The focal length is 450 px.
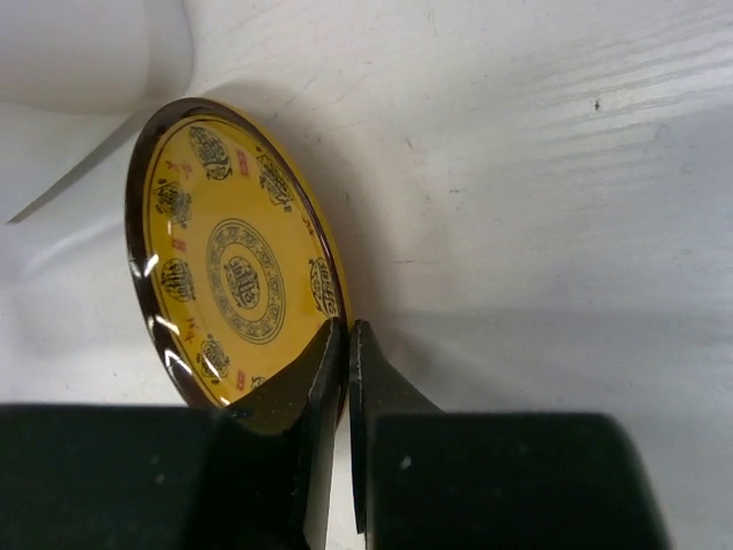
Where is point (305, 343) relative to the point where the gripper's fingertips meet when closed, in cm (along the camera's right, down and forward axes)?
(-1.8, 0.7, 2.4)

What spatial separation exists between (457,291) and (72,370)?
1.116 feet

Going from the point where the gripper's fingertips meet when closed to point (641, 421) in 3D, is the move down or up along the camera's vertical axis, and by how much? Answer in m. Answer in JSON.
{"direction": "down", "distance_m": 0.020}

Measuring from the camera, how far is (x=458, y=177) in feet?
0.425

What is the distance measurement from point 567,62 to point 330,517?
0.375 ft

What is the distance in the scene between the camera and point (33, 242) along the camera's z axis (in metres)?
0.331

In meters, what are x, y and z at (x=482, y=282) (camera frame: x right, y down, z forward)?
(0.034, 0.000, 0.133)

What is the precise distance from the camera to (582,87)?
10.6 cm

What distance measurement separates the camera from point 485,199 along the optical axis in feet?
0.416

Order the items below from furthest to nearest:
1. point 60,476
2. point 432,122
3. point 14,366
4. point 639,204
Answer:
point 14,366, point 432,122, point 639,204, point 60,476

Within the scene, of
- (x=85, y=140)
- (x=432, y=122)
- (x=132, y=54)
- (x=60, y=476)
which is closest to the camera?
(x=60, y=476)

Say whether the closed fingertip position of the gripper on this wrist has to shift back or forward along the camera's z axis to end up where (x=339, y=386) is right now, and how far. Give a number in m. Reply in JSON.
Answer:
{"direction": "back", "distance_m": 0.055}

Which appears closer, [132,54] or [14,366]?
[132,54]

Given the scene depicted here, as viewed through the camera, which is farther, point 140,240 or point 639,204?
point 140,240

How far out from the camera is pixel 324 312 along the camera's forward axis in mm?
161

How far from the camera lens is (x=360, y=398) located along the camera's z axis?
0.087 m

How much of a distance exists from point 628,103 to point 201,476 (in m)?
0.114

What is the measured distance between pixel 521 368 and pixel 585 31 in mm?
89

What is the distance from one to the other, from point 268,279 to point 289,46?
84 millimetres

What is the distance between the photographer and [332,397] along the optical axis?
8.6 cm

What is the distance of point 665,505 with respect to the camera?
118 millimetres

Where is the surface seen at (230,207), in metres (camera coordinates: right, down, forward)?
(-0.054, -0.030, 0.179)

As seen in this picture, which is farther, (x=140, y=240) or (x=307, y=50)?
(x=140, y=240)

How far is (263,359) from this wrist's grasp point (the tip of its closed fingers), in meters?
0.060

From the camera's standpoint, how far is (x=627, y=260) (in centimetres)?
10.9

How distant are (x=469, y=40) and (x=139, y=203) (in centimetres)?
16.2

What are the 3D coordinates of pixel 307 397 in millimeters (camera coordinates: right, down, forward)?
(-11, 22, 85)
